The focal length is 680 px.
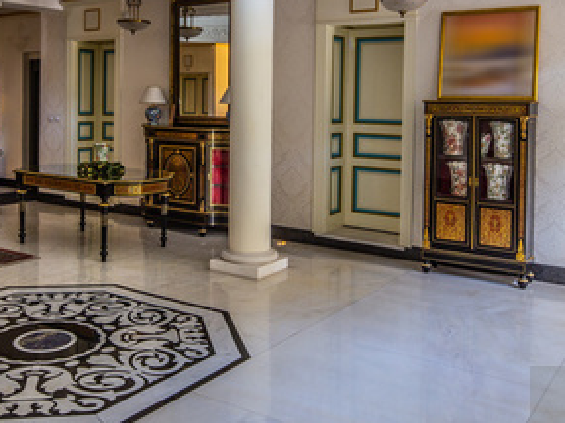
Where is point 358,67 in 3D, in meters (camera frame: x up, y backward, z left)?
(1.70, -7.88, -0.87)

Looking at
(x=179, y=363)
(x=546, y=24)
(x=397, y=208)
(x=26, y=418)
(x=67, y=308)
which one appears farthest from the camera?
(x=397, y=208)

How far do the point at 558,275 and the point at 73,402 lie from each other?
4.67 meters

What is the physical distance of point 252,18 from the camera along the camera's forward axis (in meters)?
5.98

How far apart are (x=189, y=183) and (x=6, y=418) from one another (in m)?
5.10

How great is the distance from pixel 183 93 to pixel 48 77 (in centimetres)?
271

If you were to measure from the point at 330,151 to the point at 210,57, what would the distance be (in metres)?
2.07

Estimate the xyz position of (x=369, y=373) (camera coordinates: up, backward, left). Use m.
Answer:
(-0.95, -4.27, -0.51)

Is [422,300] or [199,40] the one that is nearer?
[422,300]

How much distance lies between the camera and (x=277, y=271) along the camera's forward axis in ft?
21.4

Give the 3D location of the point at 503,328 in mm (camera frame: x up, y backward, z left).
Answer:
(-820, -5217, -1579)

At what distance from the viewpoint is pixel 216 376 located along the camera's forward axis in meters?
4.09

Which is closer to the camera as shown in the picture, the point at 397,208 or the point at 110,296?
the point at 110,296

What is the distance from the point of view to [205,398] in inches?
150

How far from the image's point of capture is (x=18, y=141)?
10.9 m

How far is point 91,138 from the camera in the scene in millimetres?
10024

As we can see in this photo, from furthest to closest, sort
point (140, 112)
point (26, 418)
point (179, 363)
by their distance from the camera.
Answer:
point (140, 112), point (179, 363), point (26, 418)

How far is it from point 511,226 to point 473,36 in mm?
1852

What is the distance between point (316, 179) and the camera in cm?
776

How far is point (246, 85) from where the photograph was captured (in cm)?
612

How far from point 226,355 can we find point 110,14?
641 cm

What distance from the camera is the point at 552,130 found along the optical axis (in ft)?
21.1
